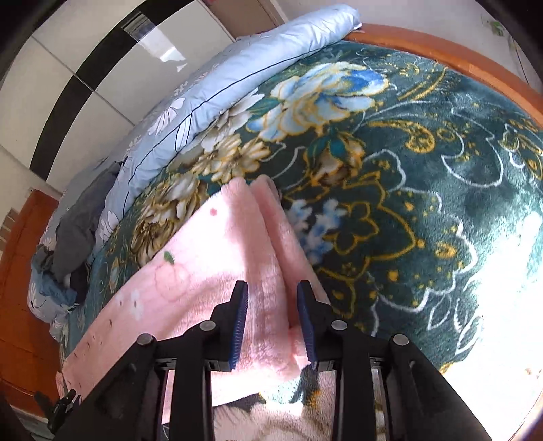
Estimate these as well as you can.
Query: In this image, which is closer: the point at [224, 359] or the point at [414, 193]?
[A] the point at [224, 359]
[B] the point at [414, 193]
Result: [A] the point at [224, 359]
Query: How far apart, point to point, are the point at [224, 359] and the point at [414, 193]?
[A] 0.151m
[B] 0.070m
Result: [A] 0.151m
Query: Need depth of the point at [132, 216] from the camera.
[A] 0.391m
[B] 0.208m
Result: [A] 0.391m
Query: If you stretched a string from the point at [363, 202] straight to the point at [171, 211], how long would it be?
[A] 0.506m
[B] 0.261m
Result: [B] 0.261m
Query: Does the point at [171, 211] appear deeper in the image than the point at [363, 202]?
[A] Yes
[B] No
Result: [A] Yes
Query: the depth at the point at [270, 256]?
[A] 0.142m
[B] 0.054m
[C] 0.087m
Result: [A] 0.142m
